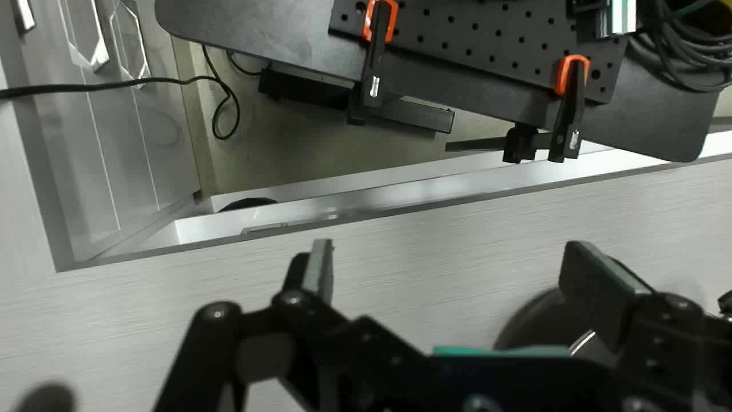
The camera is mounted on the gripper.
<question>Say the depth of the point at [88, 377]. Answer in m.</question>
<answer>roughly 0.468 m</answer>
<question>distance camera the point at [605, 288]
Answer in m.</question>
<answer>roughly 0.132 m</answer>
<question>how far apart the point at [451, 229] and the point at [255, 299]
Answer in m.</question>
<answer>roughly 0.243 m</answer>
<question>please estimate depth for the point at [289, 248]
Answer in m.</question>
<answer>roughly 0.479 m</answer>
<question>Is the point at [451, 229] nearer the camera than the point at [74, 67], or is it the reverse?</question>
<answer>the point at [451, 229]</answer>
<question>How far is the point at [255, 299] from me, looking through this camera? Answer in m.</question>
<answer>roughly 0.482 m</answer>
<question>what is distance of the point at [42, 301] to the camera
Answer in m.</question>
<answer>roughly 0.448 m</answer>
